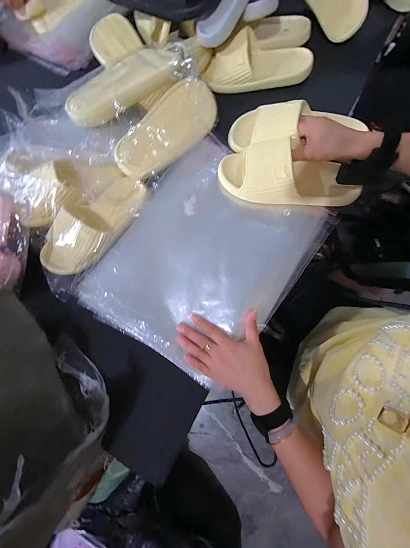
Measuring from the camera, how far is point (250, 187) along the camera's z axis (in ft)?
1.27

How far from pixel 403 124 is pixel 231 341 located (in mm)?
1031

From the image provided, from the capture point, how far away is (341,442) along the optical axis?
0.21m

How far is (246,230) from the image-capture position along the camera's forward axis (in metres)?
0.39

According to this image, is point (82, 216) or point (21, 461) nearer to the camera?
point (21, 461)

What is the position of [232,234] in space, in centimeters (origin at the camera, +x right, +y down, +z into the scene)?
(5.1, -7.3, 39.5)

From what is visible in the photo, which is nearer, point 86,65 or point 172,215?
point 172,215

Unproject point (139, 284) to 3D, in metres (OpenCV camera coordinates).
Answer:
(-0.116, 0.018, 0.378)

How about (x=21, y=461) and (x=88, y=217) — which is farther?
(x=88, y=217)

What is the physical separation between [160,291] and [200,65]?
0.54 meters

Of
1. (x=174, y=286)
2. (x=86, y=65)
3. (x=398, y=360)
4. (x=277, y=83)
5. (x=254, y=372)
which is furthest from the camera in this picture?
(x=86, y=65)

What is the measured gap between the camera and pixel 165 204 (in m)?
0.40

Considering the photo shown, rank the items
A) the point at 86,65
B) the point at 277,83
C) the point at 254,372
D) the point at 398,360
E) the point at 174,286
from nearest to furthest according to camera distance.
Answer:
the point at 398,360, the point at 254,372, the point at 174,286, the point at 277,83, the point at 86,65

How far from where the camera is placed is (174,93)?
0.42m

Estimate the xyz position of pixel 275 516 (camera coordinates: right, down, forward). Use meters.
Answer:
(0.318, 1.098, 0.963)

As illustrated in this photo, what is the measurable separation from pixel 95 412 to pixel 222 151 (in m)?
0.54

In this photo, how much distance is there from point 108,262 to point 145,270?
0.202ft

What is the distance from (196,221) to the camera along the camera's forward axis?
1.334ft

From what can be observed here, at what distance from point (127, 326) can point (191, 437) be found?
965 millimetres

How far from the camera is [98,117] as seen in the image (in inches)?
14.90

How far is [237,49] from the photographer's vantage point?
45.6 centimetres

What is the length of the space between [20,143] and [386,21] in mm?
857

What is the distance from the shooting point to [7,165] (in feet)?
1.39
